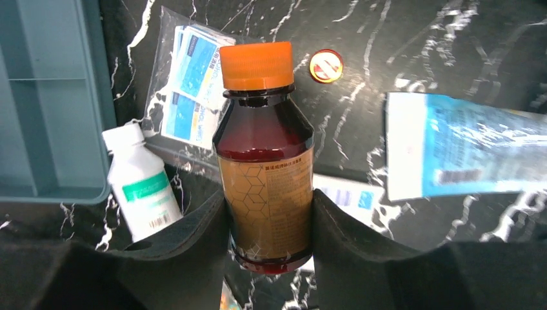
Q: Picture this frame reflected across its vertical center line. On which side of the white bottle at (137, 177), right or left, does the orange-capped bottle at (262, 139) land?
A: left
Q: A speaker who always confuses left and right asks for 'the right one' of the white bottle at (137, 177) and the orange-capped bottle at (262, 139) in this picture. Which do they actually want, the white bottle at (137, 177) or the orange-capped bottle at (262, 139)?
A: the white bottle
